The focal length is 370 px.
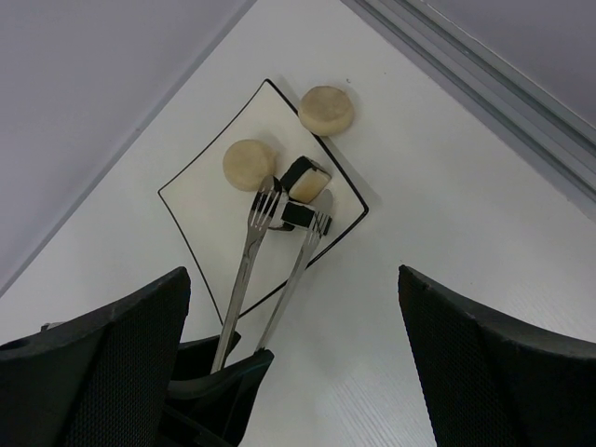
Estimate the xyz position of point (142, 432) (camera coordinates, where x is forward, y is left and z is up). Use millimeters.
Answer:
(104, 44, -60)

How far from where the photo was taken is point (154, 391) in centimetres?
11.2

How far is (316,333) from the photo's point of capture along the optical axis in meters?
0.39

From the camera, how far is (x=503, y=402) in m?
0.07

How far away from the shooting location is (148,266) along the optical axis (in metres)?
0.52

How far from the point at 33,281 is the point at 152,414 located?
2.237 feet

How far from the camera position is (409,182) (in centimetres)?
37.1

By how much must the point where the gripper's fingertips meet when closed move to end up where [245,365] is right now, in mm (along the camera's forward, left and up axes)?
(146, 39, -94)

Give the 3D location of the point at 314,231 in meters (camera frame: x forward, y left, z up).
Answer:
(0.367, -0.018, -0.007)

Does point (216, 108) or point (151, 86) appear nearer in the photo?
point (216, 108)

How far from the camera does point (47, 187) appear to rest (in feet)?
1.94

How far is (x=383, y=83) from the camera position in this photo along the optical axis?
402 mm

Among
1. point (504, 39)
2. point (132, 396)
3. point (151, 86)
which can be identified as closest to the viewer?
point (132, 396)

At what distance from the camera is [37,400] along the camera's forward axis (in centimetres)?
6.3

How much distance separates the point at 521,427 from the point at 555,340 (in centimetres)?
2.0

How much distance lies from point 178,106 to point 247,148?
0.659 ft

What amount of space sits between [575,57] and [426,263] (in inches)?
8.20

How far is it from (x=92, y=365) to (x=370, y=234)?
0.33 metres

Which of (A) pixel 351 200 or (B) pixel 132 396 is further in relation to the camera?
(A) pixel 351 200

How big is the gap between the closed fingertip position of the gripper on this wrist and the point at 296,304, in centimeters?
26.4

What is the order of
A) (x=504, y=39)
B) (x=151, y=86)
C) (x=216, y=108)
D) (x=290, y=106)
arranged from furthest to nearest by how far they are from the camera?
(x=151, y=86), (x=216, y=108), (x=290, y=106), (x=504, y=39)

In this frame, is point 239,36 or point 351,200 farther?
point 239,36

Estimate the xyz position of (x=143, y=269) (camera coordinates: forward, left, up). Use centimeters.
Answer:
(52.0, 21.9, -6.5)

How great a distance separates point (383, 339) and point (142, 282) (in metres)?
0.35

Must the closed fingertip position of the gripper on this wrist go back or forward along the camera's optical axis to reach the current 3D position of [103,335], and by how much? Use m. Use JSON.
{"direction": "back", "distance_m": 0.065}

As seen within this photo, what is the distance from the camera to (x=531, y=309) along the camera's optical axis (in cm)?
30.7

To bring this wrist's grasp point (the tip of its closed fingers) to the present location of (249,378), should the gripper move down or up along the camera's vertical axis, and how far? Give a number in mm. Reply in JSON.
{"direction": "down", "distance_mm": 105}
